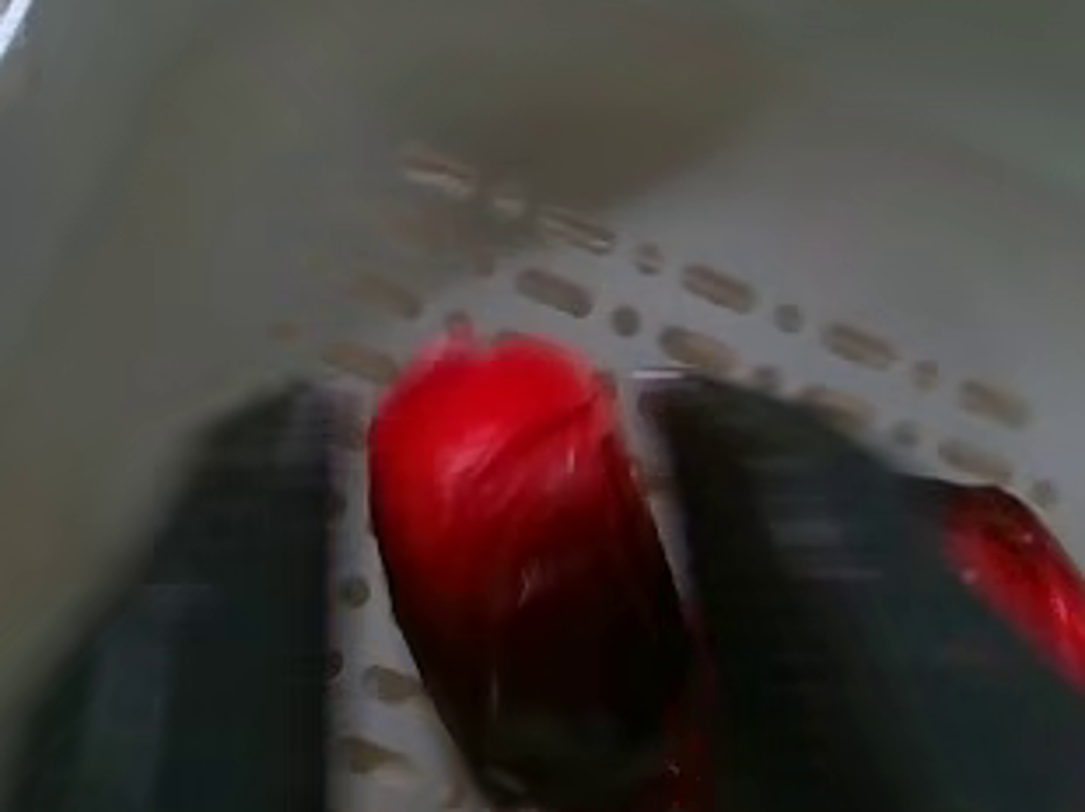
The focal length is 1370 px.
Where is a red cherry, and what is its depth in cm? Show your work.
Location: (523, 551)
Edge pixels: (449, 341), (601, 799)
Size in pixels = √((601 - 449)² + (799 - 341)²) = 483 px
Real size ≈ 3.4 cm
Distance from the camera = focal length · real size / size in pixels = 1370 · 3.4 / 483 = 9.6 cm
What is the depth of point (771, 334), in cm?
14.9
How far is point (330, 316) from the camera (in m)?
0.14
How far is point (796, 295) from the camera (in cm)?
14.8
